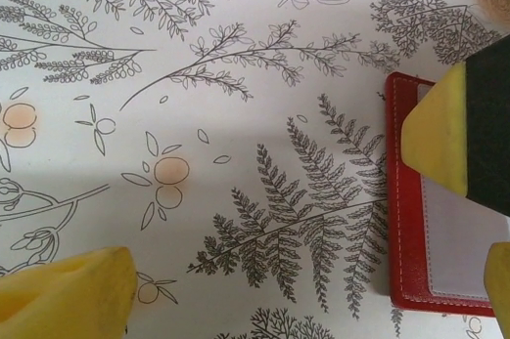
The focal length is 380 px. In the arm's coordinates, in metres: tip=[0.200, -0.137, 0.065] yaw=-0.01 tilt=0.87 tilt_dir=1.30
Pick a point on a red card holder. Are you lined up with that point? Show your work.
Red card holder: at (410, 292)
Going straight down, the gripper lands at: (268, 267)
Offset right in the image ≈ 0.054 m
Offset up in the image ≈ -0.009 m
Image right, in the arm's axes = (cos(yaw), sin(yaw)) = (cos(-0.01), sin(-0.01)) = (1.000, -0.010)
Image up, in the arm's axes = (-sin(yaw), cos(yaw)) = (0.010, 1.000)
Move = offset right × image right + offset up × image up = 0.054 × (1.000, -0.010) + (-0.009) × (0.010, 1.000) = (0.054, -0.010) m
Goal = tip + move = (0.200, -0.137) + (0.054, -0.010) = (0.254, -0.147) m
Distance to move = √(0.054² + (-0.010)²) = 0.055 m
Lined up (within 0.02 m)? 0.055 ≥ 0.02, so no
